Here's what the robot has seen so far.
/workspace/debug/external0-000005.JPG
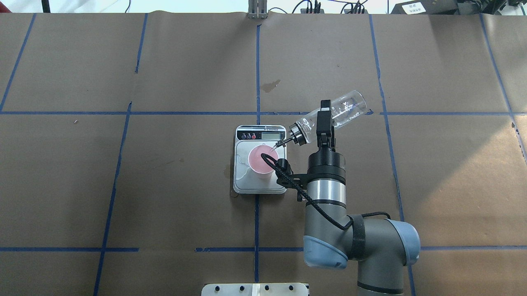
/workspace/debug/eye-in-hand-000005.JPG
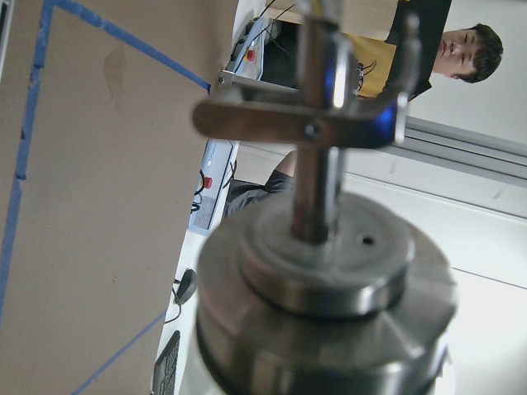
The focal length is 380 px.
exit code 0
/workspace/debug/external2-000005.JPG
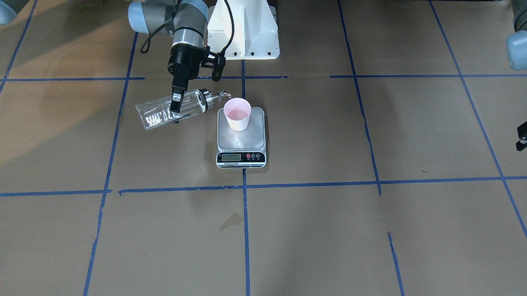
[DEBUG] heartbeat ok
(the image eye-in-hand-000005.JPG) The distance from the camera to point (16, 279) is 0.30 m.
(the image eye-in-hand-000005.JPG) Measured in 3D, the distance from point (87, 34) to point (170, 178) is 0.26 m.
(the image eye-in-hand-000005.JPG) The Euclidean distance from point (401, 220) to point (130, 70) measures 0.33 m.
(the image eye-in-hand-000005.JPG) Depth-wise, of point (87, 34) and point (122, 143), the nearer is point (87, 34).
